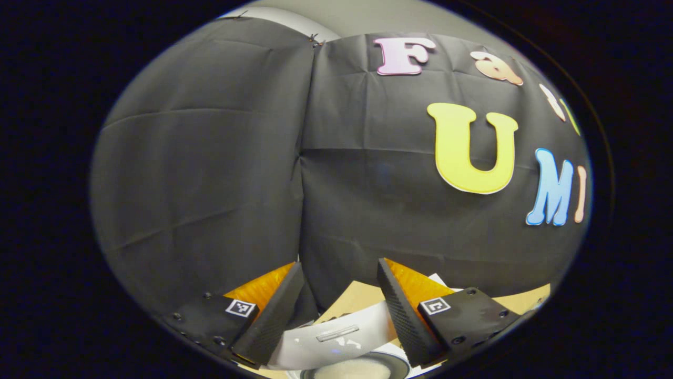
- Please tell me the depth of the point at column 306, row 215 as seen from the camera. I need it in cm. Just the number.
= 73.9
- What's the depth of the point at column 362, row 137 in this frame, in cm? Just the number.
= 56.9
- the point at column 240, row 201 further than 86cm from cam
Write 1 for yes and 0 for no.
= 0
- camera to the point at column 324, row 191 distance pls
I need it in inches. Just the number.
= 26.5
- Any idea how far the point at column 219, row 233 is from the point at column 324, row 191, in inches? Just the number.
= 17.5
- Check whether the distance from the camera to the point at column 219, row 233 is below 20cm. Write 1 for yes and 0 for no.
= 0
